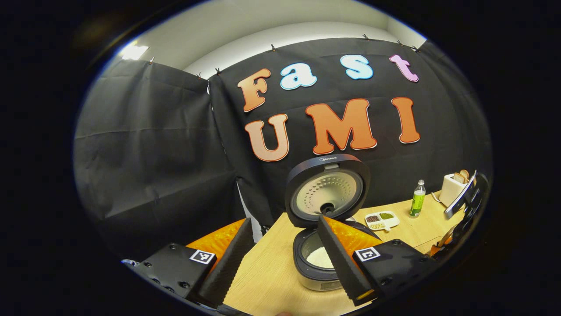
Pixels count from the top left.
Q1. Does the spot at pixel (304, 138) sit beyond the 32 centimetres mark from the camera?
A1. Yes

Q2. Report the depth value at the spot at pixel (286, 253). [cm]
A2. 45.4 centimetres

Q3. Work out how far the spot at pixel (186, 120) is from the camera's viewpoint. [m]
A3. 0.738 metres

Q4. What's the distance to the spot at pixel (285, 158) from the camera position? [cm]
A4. 86.7 centimetres

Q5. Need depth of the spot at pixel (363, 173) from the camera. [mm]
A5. 286 millimetres

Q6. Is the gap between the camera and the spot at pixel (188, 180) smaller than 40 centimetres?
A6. No

